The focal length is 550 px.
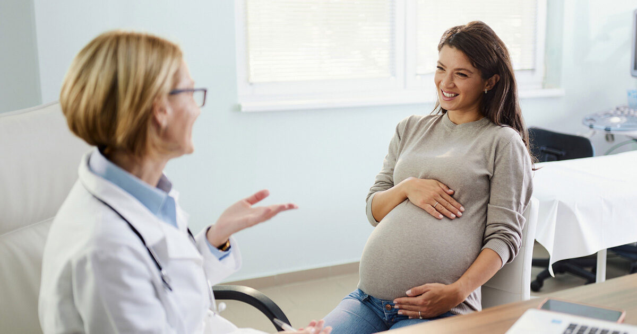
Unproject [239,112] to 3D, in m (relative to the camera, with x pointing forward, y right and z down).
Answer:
(2.79, -0.40, -0.28)

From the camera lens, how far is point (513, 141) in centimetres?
147

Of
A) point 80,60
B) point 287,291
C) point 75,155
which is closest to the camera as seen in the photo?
point 80,60

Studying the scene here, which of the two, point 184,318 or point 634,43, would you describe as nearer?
point 184,318

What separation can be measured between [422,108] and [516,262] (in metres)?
1.81

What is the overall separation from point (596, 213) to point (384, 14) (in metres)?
1.61

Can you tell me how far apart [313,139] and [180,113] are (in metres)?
2.04

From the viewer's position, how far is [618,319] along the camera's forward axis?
3.31ft

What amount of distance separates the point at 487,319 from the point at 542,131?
215 centimetres

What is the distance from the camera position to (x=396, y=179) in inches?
65.7

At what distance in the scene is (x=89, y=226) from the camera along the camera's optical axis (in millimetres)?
823

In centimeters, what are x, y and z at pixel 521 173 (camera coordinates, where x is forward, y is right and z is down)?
(145, 54, 2)

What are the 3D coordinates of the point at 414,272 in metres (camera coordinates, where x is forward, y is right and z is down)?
(1.44, 0.25, 0.28)

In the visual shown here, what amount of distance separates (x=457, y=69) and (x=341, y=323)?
78 centimetres

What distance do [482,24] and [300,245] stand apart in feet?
5.86

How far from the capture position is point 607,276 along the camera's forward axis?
10.0ft

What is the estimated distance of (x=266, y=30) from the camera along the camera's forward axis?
2857mm

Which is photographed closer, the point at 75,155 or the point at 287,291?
the point at 75,155

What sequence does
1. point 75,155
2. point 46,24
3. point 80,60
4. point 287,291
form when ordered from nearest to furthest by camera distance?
point 80,60 → point 75,155 → point 46,24 → point 287,291

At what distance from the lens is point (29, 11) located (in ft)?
7.95

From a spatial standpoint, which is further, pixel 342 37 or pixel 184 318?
pixel 342 37

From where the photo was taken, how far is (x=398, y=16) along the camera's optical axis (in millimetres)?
3107

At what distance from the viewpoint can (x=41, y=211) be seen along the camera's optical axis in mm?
1221
